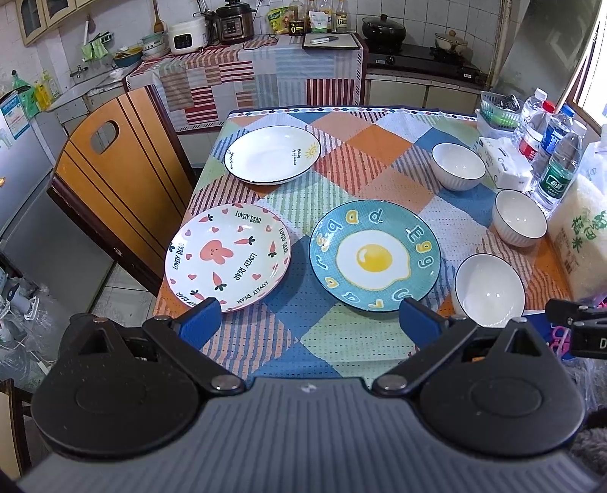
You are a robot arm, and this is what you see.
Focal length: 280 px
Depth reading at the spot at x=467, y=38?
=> ~1.307 m.
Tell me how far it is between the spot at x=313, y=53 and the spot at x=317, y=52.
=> ~0.017 m.
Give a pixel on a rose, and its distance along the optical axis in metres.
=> Not in frame.
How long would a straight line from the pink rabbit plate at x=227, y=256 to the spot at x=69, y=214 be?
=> ~0.336 m.
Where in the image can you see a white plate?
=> x=272, y=154
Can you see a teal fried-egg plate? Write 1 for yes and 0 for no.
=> 1
